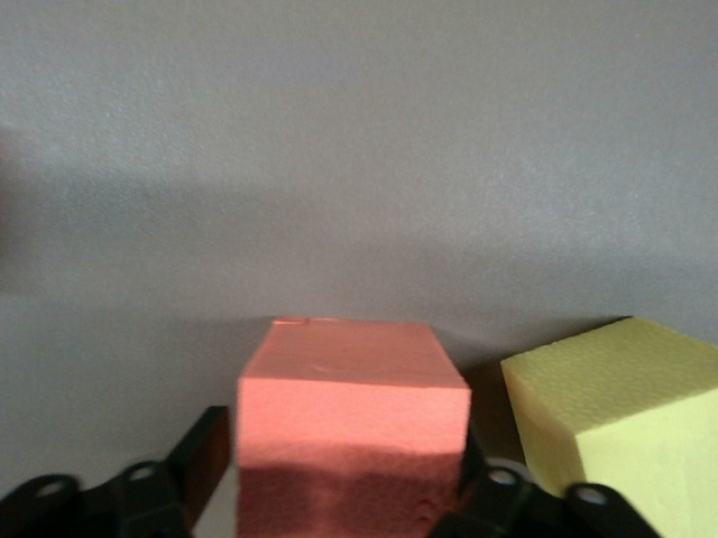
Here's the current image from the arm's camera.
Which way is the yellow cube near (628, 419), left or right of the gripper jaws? Right
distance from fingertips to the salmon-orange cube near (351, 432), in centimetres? ~5.9 cm
